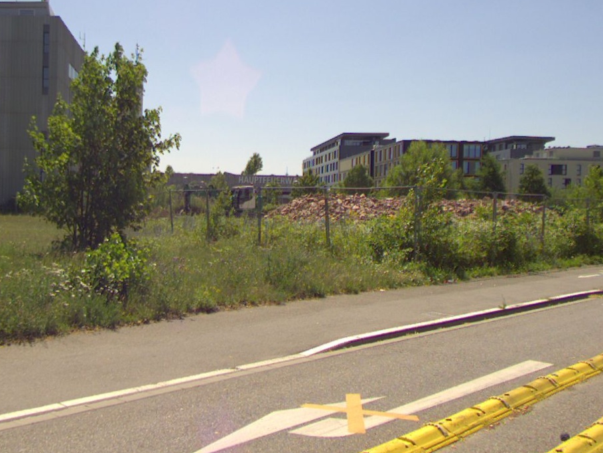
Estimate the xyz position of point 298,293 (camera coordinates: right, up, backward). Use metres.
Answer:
(-0.09, -1.06, -10.95)

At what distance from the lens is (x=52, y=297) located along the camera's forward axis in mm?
7799

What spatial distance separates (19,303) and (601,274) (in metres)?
15.0

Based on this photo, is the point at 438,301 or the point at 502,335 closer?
the point at 502,335

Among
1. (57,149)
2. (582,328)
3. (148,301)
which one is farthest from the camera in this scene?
(57,149)

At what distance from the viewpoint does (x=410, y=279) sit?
13586 millimetres

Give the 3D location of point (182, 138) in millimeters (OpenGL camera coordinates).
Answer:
(-3021, 2144, -16374)

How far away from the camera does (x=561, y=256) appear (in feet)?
66.2

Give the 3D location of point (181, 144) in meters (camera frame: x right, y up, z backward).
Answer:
(-3.05, 2.00, -16.44)

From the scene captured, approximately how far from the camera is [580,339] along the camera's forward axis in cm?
883

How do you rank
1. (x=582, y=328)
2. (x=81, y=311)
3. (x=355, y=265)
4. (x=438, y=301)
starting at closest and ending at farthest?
(x=81, y=311) → (x=582, y=328) → (x=438, y=301) → (x=355, y=265)

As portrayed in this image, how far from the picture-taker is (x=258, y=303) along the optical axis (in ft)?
33.0

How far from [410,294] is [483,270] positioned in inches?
184

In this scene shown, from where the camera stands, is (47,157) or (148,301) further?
(47,157)

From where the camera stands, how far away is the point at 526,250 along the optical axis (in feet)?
63.4

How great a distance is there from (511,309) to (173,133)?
8.97 meters

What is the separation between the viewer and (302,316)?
9.25m

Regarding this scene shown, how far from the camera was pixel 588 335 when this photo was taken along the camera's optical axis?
363 inches

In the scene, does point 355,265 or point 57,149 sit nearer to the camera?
point 355,265

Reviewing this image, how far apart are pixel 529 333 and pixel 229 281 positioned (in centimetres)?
416

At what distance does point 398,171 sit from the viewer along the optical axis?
7478 centimetres

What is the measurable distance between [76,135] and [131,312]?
7.72m

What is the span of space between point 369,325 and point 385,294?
3146mm
